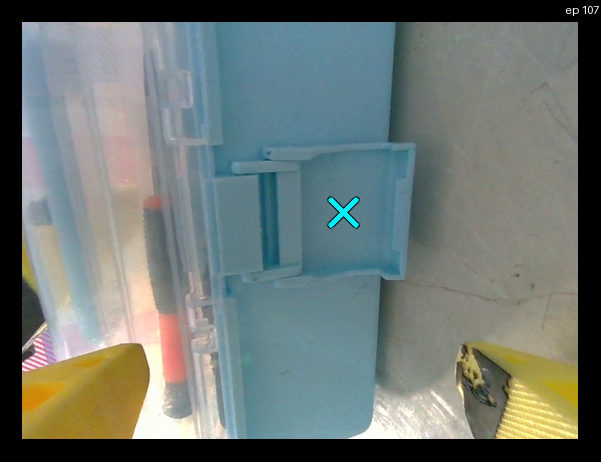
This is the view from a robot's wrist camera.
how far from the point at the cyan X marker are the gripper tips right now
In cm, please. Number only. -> 5.3
